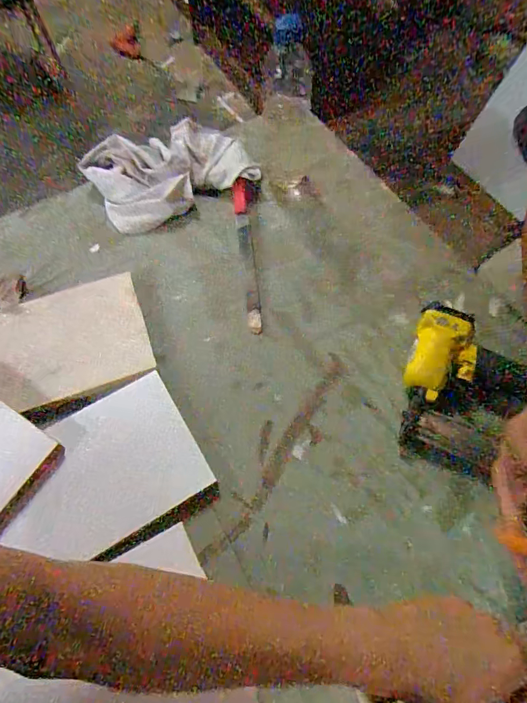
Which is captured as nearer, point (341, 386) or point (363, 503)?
point (363, 503)

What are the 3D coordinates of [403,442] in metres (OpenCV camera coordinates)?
(0.165, 0.107, 0.503)

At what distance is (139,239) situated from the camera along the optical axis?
25.50 inches

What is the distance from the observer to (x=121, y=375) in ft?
1.765

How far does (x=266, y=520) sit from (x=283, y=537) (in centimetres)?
2.5

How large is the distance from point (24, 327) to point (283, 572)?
1.468 feet

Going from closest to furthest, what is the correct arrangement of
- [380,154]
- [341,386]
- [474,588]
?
[474,588] → [341,386] → [380,154]

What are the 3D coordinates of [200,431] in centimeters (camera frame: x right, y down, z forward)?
(-7.5, 9.5, 51.1)

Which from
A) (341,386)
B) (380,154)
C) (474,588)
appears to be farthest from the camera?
(380,154)

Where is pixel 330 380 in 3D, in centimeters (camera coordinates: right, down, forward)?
(8.4, 3.7, 54.2)

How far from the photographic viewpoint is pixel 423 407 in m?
0.505

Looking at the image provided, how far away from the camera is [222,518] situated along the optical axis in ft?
1.545

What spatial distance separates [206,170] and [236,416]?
0.397 m

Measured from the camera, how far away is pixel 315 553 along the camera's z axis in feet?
1.504

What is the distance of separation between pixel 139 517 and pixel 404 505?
292 mm

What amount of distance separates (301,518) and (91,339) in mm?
349

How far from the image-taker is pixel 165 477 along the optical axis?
1.594 ft

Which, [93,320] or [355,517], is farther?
[93,320]

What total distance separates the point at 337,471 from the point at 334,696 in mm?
206

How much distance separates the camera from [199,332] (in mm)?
570

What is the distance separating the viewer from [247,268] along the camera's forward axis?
61.9 cm

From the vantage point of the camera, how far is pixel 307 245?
64.4 centimetres

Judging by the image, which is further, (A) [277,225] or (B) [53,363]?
(A) [277,225]
